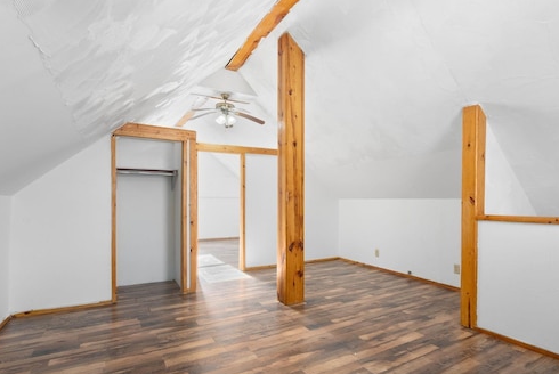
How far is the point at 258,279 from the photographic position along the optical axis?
14.1 ft

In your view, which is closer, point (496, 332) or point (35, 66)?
point (35, 66)

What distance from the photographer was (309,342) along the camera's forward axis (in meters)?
2.41

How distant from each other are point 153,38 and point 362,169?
3.41m

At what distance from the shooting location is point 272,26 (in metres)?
3.42

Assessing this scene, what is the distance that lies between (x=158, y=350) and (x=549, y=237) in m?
2.91

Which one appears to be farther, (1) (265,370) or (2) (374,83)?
(2) (374,83)

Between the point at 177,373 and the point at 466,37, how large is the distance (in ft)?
9.86

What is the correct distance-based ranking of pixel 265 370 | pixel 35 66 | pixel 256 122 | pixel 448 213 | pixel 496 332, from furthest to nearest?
pixel 256 122 > pixel 448 213 > pixel 496 332 > pixel 265 370 > pixel 35 66

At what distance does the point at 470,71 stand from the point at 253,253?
3632 millimetres

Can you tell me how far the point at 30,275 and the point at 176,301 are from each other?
133 cm

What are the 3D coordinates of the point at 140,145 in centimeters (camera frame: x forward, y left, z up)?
(408, 169, 51)

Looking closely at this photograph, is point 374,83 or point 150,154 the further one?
point 150,154

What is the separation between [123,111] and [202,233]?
6.21 meters

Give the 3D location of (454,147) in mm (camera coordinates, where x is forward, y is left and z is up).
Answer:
(3160, -1774, 395)

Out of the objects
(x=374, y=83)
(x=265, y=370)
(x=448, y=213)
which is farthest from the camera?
(x=448, y=213)

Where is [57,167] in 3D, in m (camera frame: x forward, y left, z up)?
(3.21, 2.11, 0.19)

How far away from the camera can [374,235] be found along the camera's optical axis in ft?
15.9

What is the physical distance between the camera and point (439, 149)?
10.8ft

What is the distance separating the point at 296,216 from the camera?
340 centimetres

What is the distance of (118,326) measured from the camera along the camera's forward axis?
2794 millimetres

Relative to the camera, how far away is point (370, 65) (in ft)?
9.97

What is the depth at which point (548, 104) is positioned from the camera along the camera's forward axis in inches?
87.8
